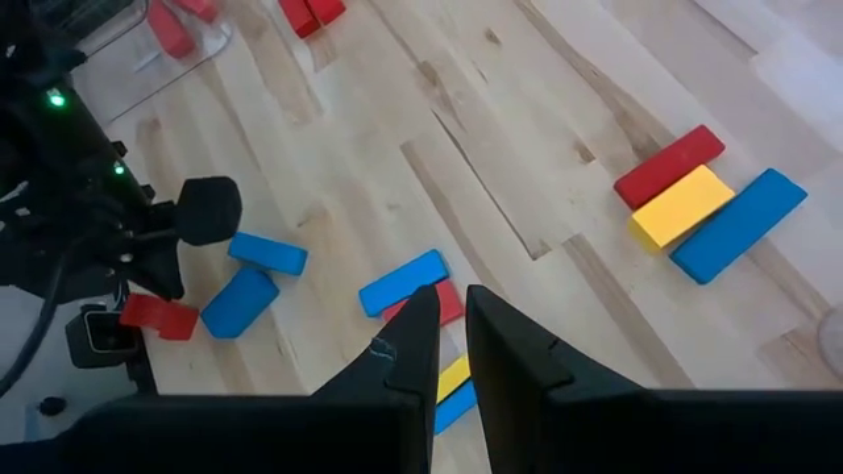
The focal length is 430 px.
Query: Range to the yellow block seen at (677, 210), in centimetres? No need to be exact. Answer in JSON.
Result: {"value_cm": 29}
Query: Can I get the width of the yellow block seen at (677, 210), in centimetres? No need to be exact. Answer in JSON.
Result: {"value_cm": 3}
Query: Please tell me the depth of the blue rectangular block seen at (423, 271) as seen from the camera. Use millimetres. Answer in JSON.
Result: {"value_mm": 347}
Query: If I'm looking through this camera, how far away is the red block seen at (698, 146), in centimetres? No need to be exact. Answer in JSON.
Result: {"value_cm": 31}
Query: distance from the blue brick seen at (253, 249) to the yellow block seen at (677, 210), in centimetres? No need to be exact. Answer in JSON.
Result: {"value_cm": 35}
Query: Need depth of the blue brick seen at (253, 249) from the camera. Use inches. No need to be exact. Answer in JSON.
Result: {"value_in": 16}
